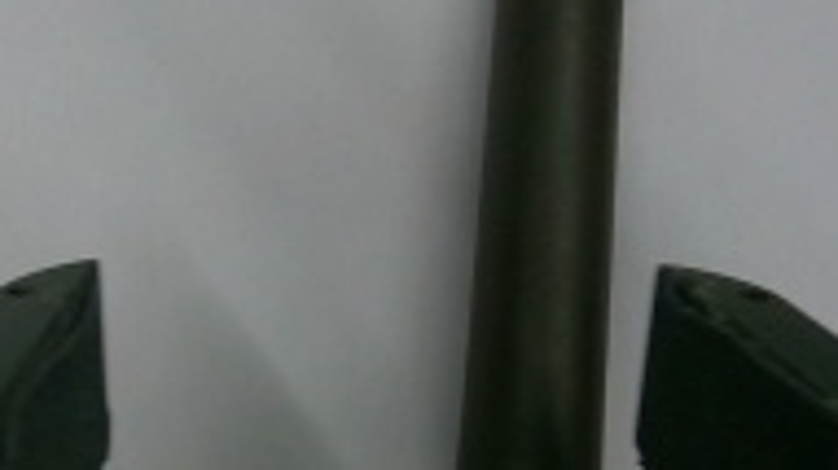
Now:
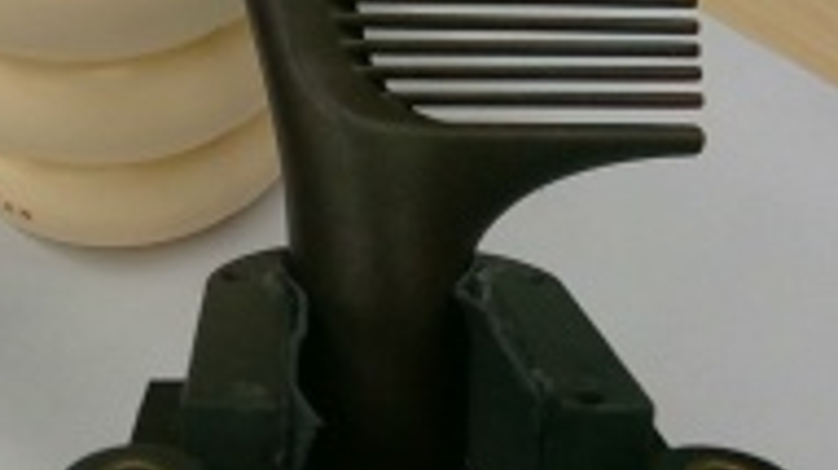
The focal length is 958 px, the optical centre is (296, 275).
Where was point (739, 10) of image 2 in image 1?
out of view
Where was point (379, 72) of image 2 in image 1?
moved
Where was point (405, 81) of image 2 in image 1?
moved
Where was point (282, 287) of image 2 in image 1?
on the gripper
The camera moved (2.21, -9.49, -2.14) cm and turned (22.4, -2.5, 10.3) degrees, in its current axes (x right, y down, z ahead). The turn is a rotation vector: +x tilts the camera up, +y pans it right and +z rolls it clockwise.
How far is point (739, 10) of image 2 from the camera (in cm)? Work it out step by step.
Same point in image 1: out of view, so can't triangulate
Depth by eye ≈ 33.4 cm
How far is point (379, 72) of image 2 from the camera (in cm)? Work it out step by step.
Same point in image 1: it moved, so can't triangulate
Depth by eye ≈ 9.4 cm
